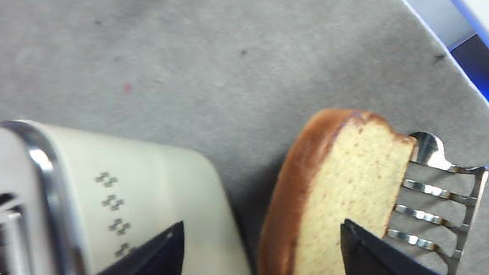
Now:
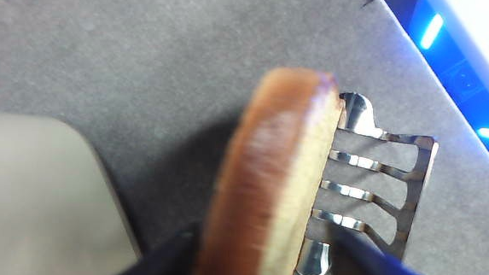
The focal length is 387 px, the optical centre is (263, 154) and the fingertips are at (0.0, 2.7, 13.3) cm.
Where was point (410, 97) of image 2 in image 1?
[476, 136]
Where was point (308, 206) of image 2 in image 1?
[374, 219]
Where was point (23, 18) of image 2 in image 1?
[174, 78]
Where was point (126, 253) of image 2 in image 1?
[238, 254]
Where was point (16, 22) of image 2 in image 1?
[169, 81]
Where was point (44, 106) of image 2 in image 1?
[183, 141]
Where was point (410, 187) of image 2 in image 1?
[468, 210]
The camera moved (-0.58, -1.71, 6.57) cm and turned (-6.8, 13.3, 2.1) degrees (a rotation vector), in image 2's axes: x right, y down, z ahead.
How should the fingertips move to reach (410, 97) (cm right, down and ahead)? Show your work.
Same point in image 1: (476, 136)
Lens distortion: small
With the camera's turn undone = (476, 136) rotated by (6.8, -13.3, -2.1) degrees = (371, 87)
Shift in x = 371 − 410 = -39 px
Pixels from centre = 371 − 263 = 108 px
Depth = (focal length × move right − pixels from centre × move ahead) ÷ shift = (387 × (-0.58) − 108 × 6.57) ÷ (-39) = (-224.46 − 709.56) ÷ (-39) = -934.02 ÷ (-39) = 23.9 cm
Right of the camera = (x − centre x) × depth ÷ focal length = (410 − 263) × 23.9 ÷ 387 = 9.1 cm
Down from the camera = (y − centre y) × depth ÷ focal length = (97 − 154) × 23.9 ÷ 387 = -3.5 cm
Offset = (right, down, depth) − fingertips = (9.1, -3.5, 23.9) − (0.0, 2.7, 13.3) = (9.1, -6.2, 10.6) cm
Between the fingers? no
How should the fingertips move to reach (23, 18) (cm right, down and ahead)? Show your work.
Same point in image 1: (174, 78)
Lens distortion: small
With the camera's turn undone = (174, 78) rotated by (6.8, -13.3, -2.1) degrees = (63, 25)
Shift in x = 63 − 23 = 40 px
Pixels from centre = 63 − 263 = -200 px
Depth = (focal length × move right − pixels from centre × move ahead) ÷ shift = (387 × (-0.58) − (-200) × 6.57) ÷ 40 = (-224.46 − (-1314)) ÷ 40 = 1089.54 ÷ 40 = 27.2 cm
Right of the camera = (x − centre x) × depth ÷ focal length = (23 − 263) × 27.2 ÷ 387 = -16.9 cm
Down from the camera = (y − centre y) × depth ÷ focal length = (18 − 154) × 27.2 ÷ 387 = -9.6 cm
Offset = (right, down, depth) − fingertips = (-16.9, -9.6, 27.2) − (0.0, 2.7, 13.3) = (-16.9, -12.3, 13.9) cm
Between the fingers? no
